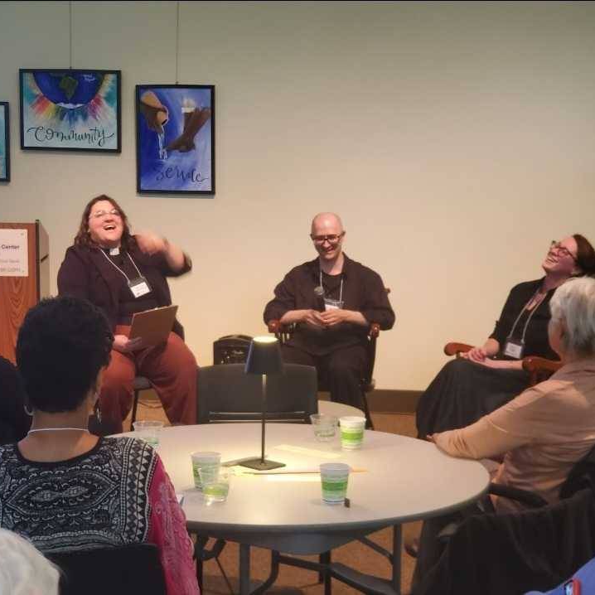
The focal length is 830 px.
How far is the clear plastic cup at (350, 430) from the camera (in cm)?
260.9
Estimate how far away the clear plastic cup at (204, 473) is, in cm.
206.2
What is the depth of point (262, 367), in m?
2.346
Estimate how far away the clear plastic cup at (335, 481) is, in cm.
202.5
